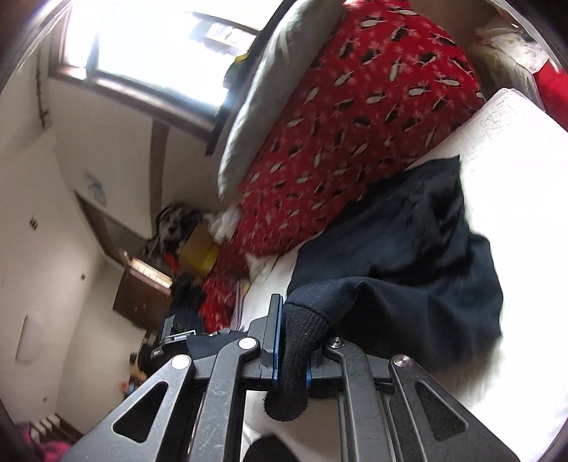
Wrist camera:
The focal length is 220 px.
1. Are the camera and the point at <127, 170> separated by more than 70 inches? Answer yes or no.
No.
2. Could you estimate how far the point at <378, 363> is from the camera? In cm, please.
Approx. 7.0 centimeters.
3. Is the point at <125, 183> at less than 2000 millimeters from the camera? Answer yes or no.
Yes.
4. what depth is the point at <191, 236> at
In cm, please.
Approx. 116.4 centimeters.
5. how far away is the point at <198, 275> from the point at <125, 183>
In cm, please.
Approx. 89.8 centimeters.
